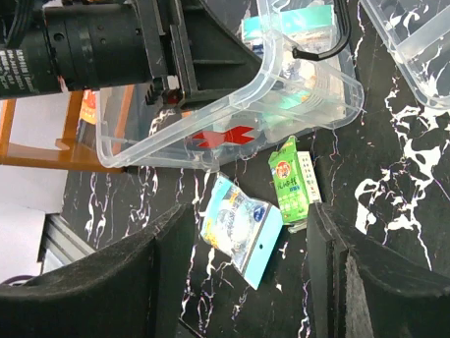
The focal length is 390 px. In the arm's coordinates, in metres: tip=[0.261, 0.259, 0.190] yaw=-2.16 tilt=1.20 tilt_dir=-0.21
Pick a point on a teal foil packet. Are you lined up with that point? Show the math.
Teal foil packet: pixel (243, 225)
Going straight down, the gripper lands at: (421, 217)
Error right in the picture ≈ -0.167 m
Error up in the picture ≈ -0.004 m
Picture right, in the arm's axes = (cos(yaw), sin(yaw)) = (cos(-2.16), sin(-2.16)) = (-0.556, -0.831)
Picture up, in the arm's axes = (-sin(yaw), cos(yaw)) = (0.831, -0.556)
Move = error right × picture right + error up × picture up = -0.167 × (-0.556, -0.831) + (-0.004) × (0.831, -0.556) = (0.090, 0.141) m
Target = tip + move = (0.261, 0.259) + (0.090, 0.141) = (0.351, 0.400) m
Distance to move = √(0.090² + 0.141²) = 0.167 m
Lined up (within 0.02 m)? 0.167 ≥ 0.02, so no
